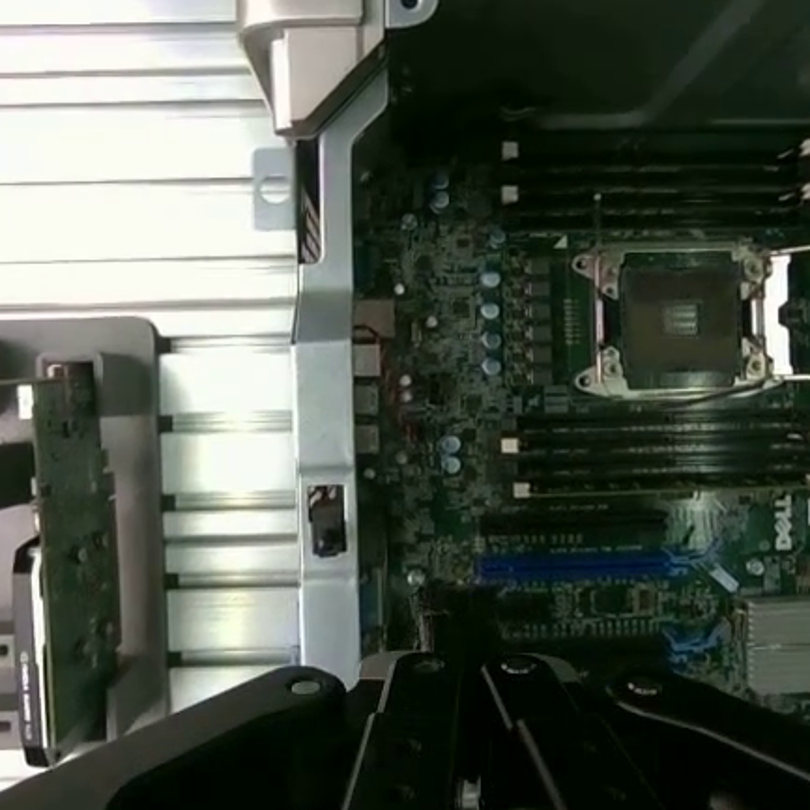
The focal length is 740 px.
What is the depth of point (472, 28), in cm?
24.2
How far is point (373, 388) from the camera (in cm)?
33.7
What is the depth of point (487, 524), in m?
0.349
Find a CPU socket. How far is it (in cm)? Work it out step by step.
Position in the image: (678, 309)
Edge pixels: (594, 322), (761, 319)
Size in pixels = √((761 − 594)² + (322 − 319)²) = 167 px
True size ≈ 8.0 cm
Depth = focal length × true size / size in pixels = 740 × 8.0 / 167 = 35.4 cm
